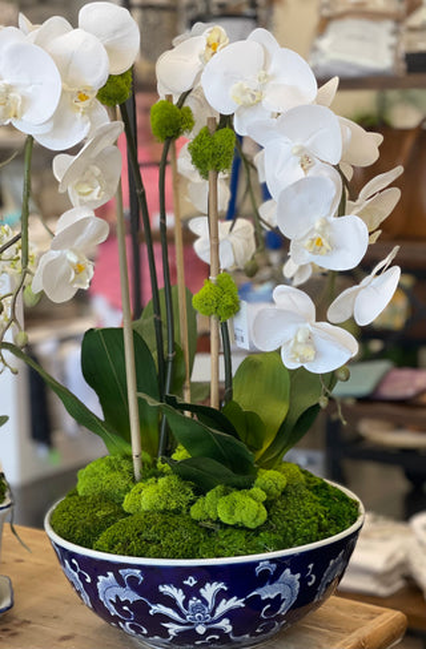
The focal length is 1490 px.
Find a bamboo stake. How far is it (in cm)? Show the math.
Position in the image: (180, 269)
Edges: (169, 96), (188, 399)
Size in the image = √((188 - 169)² + (399 - 96)²) = 304 px
Actual size ≈ 34.2 cm
Depth = focal length × actual size / size in the image = 1490 × 34.2 / 304 = 167.6 cm
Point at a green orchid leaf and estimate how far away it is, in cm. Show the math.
Position in the image: (115, 382)
Edges: (97, 329), (153, 455)
Size in the image = √((153 - 97)² + (455 - 329)²) = 138 px
Actual size ≈ 15.5 cm
Depth = focal length × actual size / size in the image = 1490 × 15.5 / 138 = 167.4 cm
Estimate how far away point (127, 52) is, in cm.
148.8
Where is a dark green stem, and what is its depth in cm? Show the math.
Position in the image: (167, 286)
Edges: (164, 451), (167, 140)
Size in the image = √((167 - 164)² + (451 - 140)²) = 311 px
Actual size ≈ 34.2 cm
Depth = focal length × actual size / size in the image = 1490 × 34.2 / 311 = 163.9 cm
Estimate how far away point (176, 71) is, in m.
1.58
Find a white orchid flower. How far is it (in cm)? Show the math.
Position in the image: (76, 88)
Edges: (68, 148), (84, 31)
Size in the image = √((84 - 68)² + (148 - 31)²) = 118 px
Actual size ≈ 11.5 cm
Depth = focal length × actual size / size in the image = 1490 × 11.5 / 118 = 145.2 cm
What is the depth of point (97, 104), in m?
1.48
